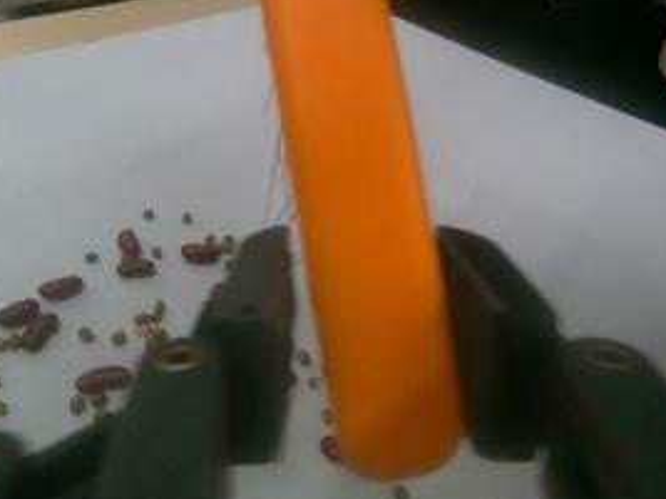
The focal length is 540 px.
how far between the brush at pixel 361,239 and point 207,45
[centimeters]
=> 35.7 centimeters.
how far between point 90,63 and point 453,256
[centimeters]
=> 33.2 centimeters.
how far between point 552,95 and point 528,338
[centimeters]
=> 41.6 centimeters.
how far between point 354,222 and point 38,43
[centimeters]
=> 41.0 centimeters.
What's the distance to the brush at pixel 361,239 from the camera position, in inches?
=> 3.3 inches.
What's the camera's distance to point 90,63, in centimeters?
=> 34.2 centimeters.
